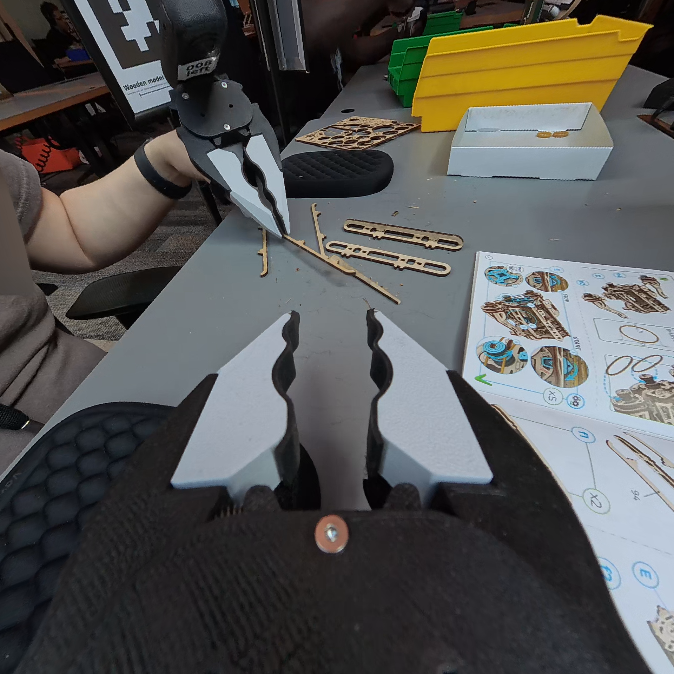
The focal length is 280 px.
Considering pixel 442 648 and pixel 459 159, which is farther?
pixel 459 159

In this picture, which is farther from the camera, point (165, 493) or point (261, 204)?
point (261, 204)

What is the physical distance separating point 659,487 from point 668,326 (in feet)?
0.381

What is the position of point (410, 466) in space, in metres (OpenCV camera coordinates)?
(0.017, 0.030, 0.066)

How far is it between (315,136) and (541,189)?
424mm

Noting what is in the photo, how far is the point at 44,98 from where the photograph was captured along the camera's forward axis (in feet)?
5.340

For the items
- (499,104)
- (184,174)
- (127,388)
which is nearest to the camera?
(127,388)

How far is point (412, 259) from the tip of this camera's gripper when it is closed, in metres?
0.153

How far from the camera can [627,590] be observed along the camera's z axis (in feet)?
0.362

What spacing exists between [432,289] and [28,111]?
2.237 meters

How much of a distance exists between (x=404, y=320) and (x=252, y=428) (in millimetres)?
173

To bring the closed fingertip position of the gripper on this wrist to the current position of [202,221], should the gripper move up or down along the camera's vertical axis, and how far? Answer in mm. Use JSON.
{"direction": "up", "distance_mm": 807}

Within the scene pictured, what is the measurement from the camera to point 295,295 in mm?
261

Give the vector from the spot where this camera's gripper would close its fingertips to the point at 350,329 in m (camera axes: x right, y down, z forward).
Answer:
(0.013, 0.007, 0.073)

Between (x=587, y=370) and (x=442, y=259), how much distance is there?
5.77 inches

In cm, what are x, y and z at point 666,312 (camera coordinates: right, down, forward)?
(22.4, -1.7, 19.2)

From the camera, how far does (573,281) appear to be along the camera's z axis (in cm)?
22.7

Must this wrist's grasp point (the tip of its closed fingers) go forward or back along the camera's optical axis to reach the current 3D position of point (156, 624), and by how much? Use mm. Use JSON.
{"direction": "back", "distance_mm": 113}

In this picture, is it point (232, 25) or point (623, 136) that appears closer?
point (623, 136)

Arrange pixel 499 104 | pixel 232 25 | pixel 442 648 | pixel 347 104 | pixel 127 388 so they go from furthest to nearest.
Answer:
1. pixel 232 25
2. pixel 347 104
3. pixel 499 104
4. pixel 127 388
5. pixel 442 648

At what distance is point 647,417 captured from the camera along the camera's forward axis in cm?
15.2

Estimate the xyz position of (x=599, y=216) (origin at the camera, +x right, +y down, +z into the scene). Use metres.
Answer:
(0.264, -0.122, 0.285)

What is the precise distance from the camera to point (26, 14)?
341.8 centimetres

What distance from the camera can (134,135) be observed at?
3.240 meters

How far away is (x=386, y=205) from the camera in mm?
350

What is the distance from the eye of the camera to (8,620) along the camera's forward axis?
0.386ft

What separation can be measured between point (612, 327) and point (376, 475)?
0.606 ft
